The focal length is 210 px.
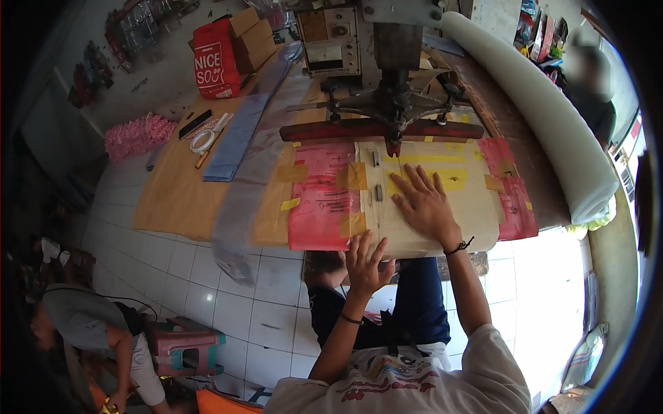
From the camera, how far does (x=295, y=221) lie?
42.1 centimetres

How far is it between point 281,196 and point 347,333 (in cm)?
33.1

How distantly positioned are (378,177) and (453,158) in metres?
0.206

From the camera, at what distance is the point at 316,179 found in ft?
1.529

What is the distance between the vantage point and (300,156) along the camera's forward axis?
1.656 ft

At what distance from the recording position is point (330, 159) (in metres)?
0.489

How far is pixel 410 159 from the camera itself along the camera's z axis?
1.500 ft

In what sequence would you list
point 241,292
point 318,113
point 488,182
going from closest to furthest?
point 488,182, point 318,113, point 241,292

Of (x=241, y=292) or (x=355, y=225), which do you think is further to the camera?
(x=241, y=292)

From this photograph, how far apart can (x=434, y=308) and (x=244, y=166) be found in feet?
1.979

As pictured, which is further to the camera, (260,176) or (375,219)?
(260,176)

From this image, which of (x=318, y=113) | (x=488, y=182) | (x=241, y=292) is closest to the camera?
(x=488, y=182)

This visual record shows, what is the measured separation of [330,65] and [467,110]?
1.468 ft

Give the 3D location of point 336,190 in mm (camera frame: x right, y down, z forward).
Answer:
(20, -27, 447)

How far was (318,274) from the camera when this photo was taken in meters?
0.776

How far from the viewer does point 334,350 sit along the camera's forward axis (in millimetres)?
375

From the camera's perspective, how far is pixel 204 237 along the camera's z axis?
0.429 m

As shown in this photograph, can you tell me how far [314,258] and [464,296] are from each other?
1.010 m

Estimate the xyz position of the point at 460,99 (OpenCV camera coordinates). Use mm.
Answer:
(449, -353, 548)

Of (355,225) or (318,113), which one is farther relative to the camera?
(318,113)

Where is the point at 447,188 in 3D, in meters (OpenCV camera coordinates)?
(0.262, -0.034, 0.410)

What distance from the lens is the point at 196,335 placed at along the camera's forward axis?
84.1 cm

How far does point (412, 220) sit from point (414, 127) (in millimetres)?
212
